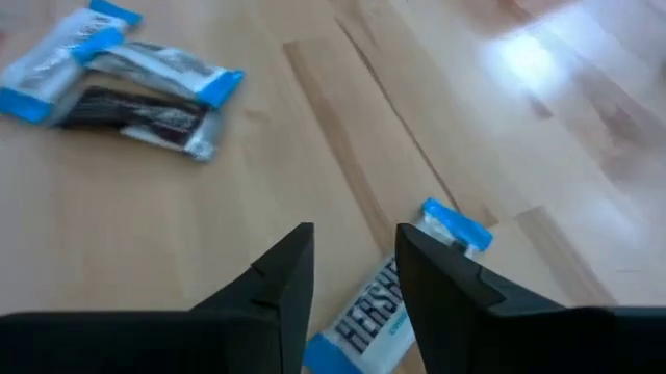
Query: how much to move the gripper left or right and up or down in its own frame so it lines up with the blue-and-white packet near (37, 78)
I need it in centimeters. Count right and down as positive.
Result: -17.0, -4.5
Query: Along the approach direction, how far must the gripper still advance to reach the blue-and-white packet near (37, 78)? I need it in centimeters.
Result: 9.5
